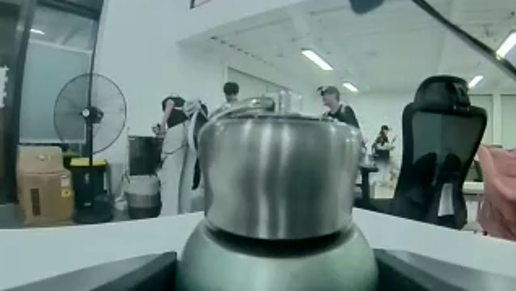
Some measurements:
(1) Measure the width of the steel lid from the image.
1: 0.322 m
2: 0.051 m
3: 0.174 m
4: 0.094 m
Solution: 2
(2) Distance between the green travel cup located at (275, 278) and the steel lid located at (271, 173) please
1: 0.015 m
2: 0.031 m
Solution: 2
